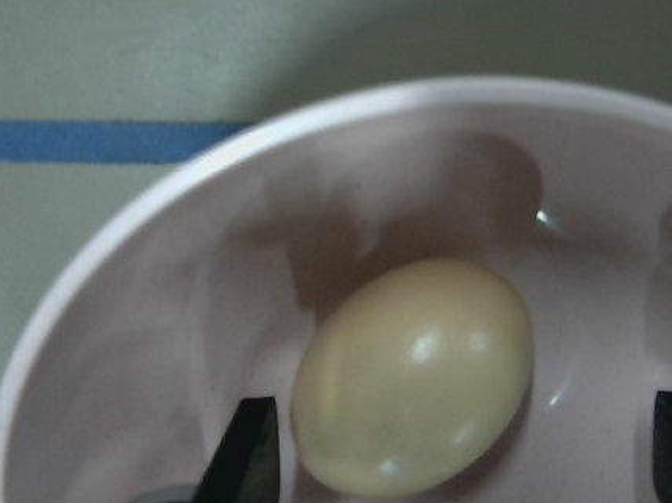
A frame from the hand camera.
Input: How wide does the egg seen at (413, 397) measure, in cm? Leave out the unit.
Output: 5.6
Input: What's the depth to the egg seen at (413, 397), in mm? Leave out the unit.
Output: 141
